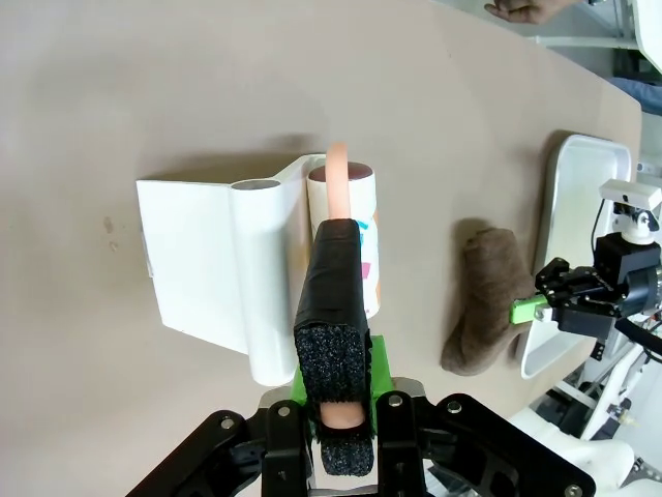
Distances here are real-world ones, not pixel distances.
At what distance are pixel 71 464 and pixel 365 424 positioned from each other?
0.297 m

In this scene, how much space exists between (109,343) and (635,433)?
4.143 m

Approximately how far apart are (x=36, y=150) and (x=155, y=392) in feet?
0.644

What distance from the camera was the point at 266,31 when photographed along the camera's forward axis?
21.1cm

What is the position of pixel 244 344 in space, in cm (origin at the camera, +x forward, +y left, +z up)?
(21.1, 5.5, -4.5)

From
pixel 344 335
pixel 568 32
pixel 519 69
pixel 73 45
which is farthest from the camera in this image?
pixel 568 32

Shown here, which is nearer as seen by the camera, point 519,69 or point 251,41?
point 251,41

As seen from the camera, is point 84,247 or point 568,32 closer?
point 84,247

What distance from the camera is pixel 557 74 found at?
1.202 feet

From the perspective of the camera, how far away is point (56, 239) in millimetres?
190

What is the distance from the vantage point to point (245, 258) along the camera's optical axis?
16.7cm

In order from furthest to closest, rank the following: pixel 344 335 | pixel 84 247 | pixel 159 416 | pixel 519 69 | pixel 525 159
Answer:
pixel 525 159 > pixel 519 69 > pixel 159 416 > pixel 84 247 > pixel 344 335

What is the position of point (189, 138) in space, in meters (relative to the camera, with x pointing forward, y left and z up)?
(0.214, 0.094, 0.082)

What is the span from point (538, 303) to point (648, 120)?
3.299 meters

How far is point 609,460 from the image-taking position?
0.623 metres

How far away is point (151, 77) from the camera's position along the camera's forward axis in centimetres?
18.8

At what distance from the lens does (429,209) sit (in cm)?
33.1

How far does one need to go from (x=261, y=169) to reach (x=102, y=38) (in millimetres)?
140

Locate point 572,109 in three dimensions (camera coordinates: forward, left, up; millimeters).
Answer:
(403, -315, 213)

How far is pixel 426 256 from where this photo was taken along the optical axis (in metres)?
0.348

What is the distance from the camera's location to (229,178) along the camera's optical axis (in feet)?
0.774

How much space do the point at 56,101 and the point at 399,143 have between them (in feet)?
0.834

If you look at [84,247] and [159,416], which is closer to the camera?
[84,247]
